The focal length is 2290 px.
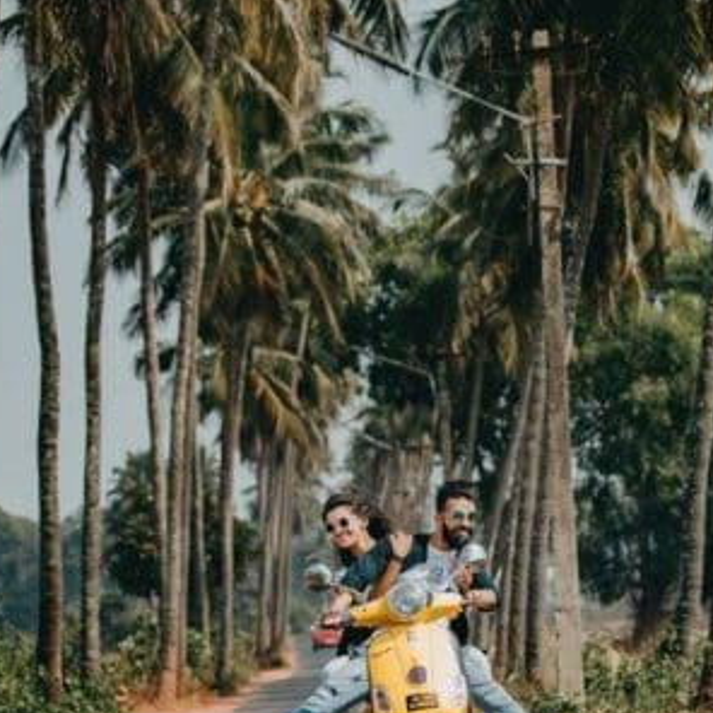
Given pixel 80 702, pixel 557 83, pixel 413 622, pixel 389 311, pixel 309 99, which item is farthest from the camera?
pixel 389 311

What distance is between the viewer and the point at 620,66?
30.0m

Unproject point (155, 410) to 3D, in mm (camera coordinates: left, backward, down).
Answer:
(3459, -39380, 933)

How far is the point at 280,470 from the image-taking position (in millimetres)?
75670

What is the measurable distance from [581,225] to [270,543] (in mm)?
42317

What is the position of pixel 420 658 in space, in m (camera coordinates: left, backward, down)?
(-0.31, -11.15, 1.48)

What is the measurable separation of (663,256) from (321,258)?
8889 millimetres

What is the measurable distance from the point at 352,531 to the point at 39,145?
1607cm

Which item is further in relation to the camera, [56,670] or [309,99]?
[309,99]

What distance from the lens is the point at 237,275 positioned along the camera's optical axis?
4626 cm

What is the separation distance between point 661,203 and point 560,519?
8421 mm

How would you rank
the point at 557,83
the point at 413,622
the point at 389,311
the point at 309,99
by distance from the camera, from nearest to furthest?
the point at 413,622
the point at 557,83
the point at 309,99
the point at 389,311

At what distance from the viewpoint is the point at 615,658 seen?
114 feet

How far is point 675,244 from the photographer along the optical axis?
39.4 m

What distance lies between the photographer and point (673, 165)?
124 feet

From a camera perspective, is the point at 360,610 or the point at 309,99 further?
the point at 309,99

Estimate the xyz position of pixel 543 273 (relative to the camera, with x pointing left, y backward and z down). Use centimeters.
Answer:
(-258, -3165, -115)

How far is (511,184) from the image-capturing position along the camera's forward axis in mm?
40404

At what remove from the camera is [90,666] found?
3149 cm

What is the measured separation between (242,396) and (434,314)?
5.15 m

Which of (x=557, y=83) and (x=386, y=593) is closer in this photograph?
(x=386, y=593)

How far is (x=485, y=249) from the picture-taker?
44548 millimetres

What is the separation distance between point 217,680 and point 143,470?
115ft
